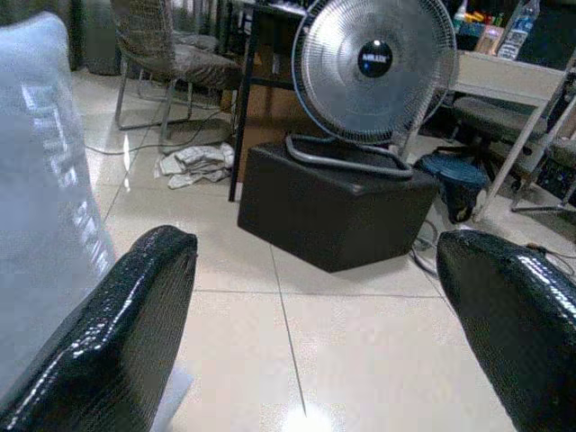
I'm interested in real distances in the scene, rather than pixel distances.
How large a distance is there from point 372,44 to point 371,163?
327mm

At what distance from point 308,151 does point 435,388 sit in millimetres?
694

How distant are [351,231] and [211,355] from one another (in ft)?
1.624

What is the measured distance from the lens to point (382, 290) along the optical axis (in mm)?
1103

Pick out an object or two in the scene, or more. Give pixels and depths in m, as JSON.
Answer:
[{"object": "chair", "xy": [176, 54], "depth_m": 1.444}, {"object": "standing fan", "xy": [373, 58], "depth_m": 0.963}]

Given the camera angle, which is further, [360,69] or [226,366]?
[360,69]

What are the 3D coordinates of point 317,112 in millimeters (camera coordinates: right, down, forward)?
(82, -286, 1031)

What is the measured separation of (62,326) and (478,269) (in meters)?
0.083

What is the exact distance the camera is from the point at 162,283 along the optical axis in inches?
2.97

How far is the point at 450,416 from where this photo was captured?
0.808m

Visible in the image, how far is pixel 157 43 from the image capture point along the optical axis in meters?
1.403

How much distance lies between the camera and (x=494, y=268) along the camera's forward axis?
2.96 inches

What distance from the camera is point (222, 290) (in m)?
0.982

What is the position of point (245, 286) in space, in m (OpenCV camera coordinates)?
(-0.119, 0.202, 1.010)

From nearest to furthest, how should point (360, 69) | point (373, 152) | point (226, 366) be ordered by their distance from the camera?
point (226, 366) < point (360, 69) < point (373, 152)

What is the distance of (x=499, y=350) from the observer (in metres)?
0.077

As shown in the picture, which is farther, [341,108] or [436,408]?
[341,108]

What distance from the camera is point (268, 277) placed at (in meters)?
1.058
